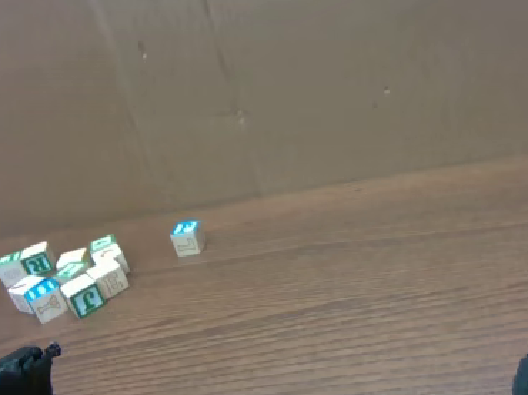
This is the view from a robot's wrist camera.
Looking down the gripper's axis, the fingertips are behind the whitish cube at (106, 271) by 346 mm.
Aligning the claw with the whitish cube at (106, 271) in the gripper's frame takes 203 mm left and 200 mm down.
